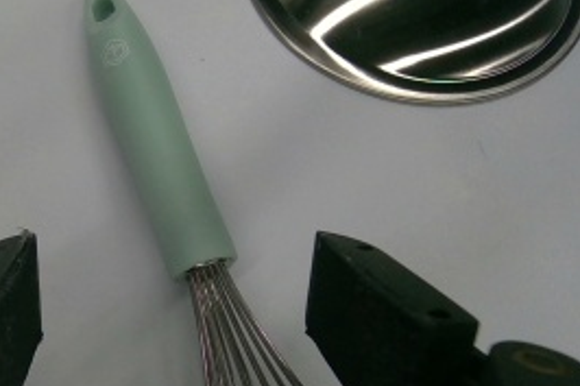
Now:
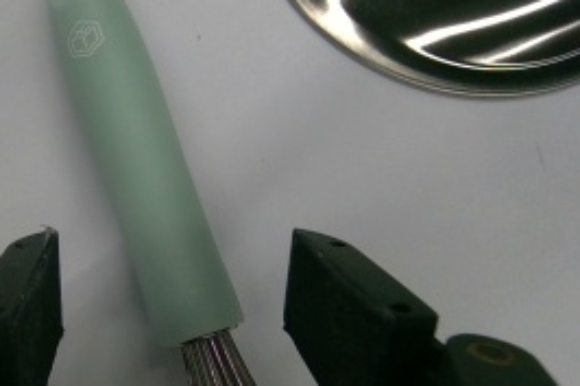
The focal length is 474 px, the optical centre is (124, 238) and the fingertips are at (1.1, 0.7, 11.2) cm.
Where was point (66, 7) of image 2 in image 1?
[100, 32]
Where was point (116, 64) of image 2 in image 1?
[138, 70]
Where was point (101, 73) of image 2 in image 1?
[127, 78]
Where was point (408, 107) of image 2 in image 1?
[378, 114]
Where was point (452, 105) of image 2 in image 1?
[414, 112]
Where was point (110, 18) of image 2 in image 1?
[133, 39]
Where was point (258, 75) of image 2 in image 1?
[251, 88]
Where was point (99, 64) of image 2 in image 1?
[125, 72]
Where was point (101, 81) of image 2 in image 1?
[127, 83]
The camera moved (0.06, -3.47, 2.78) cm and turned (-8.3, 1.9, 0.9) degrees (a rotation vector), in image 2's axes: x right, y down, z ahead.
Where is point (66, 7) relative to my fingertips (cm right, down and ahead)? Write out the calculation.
In image 1: (100, 32)
Lens distortion: small
With the camera's turn undone = (100, 32) rotated by (8.3, -1.9, -0.9) degrees = (78, -56)
Shift in y = -56 - 7 = -63 px
Pixels from centre = -56 - 238 = -294 px
Depth = (focal length * move down - pixels from centre * move ahead) / shift = (474 * (-3.47) - (-294) * 2.78) / (-63) = (-1644.78 - (-817.32)) / (-63) = -827.46 / (-63) = 13.1 cm
Right of the camera = (x - centre x) * depth / focal length = (66 - 124) * 13.1 / 474 = -1.6 cm
Down from the camera = (y - centre y) * depth / focal length = (7 - 238) * 13.1 / 474 = -6.4 cm
Offset = (right, down, depth) - fingertips = (-1.6, -6.4, 13.1) - (1.1, 0.7, 11.2) = (-2.7, -7.1, 1.9) cm
Between the fingers? no
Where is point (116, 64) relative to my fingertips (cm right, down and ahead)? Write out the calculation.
In image 1: (138, 70)
Lens distortion: small
With the camera's turn undone = (138, 70) rotated by (8.3, -1.9, -0.9) degrees = (119, -12)
Shift in y = -12 - 64 = -76 px
Pixels from centre = -12 - 238 = -250 px
Depth = (focal length * move down - pixels from centre * move ahead) / shift = (474 * (-3.47) - (-250) * 2.78) / (-76) = (-1644.78 - (-695)) / (-76) = -949.78 / (-76) = 12.5 cm
Right of the camera = (x - centre x) * depth / focal length = (116 - 124) * 12.5 / 474 = -0.2 cm
Down from the camera = (y - centre y) * depth / focal length = (64 - 238) * 12.5 / 474 = -4.6 cm
Offset = (right, down, depth) - fingertips = (-0.2, -4.6, 12.5) - (1.1, 0.7, 11.2) = (-1.3, -5.3, 1.3) cm
Between the fingers? no
